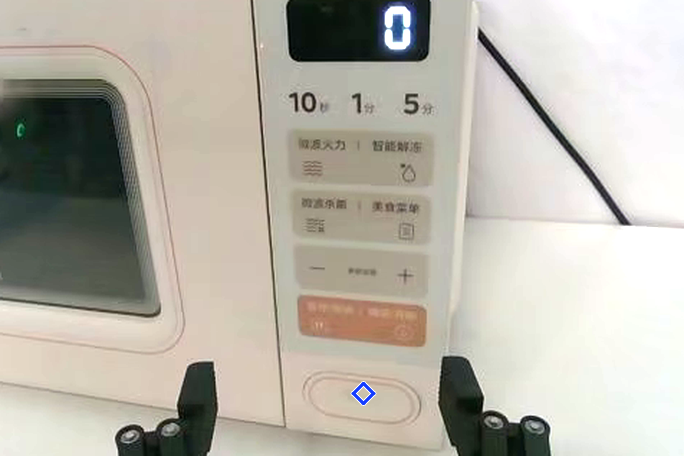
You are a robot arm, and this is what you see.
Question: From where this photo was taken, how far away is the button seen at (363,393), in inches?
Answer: 10.9 inches

